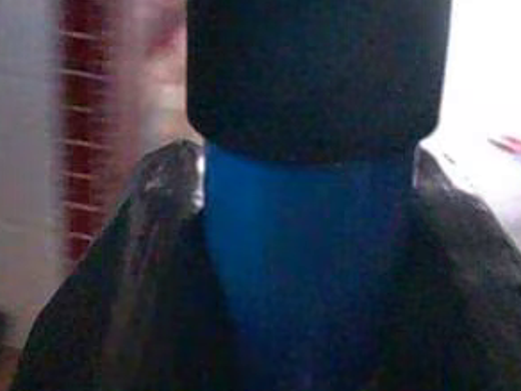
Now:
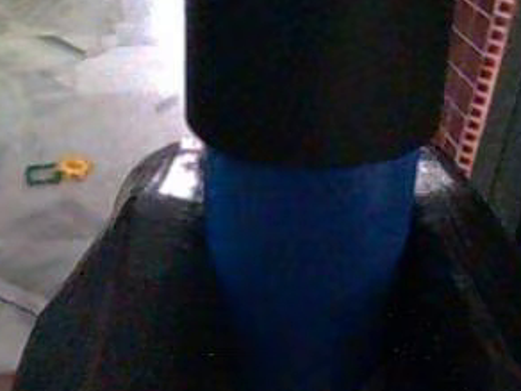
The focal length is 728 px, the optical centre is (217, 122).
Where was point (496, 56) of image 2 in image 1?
out of view
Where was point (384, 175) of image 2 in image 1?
on the gripper
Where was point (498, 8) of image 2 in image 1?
out of view
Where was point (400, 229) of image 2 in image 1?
on the gripper
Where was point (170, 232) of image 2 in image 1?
on the gripper
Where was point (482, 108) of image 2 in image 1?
out of view
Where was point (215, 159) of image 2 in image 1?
on the gripper
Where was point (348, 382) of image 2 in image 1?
on the gripper
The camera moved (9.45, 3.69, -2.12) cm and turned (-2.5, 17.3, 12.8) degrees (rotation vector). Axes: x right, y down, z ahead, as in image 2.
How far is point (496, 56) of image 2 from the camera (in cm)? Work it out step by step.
In image 1: out of view, so can't triangulate
Depth by eye ≈ 91.9 cm
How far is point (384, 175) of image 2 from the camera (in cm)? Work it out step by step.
In image 1: it moves with the camera, so can't triangulate
Depth by eye ≈ 6.1 cm
